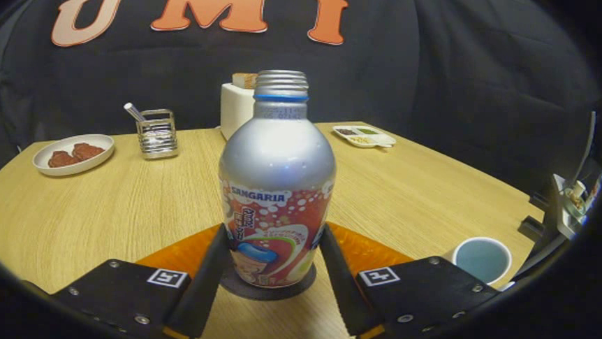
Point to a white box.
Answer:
(235, 106)

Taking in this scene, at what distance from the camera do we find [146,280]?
6.0cm

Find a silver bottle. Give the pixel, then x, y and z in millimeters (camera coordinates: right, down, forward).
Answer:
[277, 168], at (-10, 0, 93)

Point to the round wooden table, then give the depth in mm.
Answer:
(107, 210), 196 mm

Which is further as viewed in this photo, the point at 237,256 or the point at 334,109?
the point at 334,109

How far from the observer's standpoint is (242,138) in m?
0.101

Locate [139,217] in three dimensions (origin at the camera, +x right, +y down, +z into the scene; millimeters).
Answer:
(-175, 66, 204)

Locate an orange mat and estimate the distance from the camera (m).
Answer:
(172,259), 0.087 m

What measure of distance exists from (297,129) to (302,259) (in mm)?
85

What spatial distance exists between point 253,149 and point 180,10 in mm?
584

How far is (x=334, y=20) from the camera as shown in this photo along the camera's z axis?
0.545 meters

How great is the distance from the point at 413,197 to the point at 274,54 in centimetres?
51.9

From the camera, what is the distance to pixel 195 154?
364mm

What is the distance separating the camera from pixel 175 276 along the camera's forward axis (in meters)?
0.069

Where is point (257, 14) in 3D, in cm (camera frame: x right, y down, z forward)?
(-9.7, -46.1, 45.7)

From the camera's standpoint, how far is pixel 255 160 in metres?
0.094

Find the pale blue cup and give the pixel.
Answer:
(482, 259)

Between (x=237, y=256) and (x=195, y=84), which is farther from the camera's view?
(x=195, y=84)

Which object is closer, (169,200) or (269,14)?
(169,200)

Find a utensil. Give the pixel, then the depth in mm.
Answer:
[157, 133], 325 mm

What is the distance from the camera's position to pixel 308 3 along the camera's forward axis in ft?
1.589

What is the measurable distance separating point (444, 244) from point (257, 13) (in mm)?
675

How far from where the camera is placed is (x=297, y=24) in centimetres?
51.1
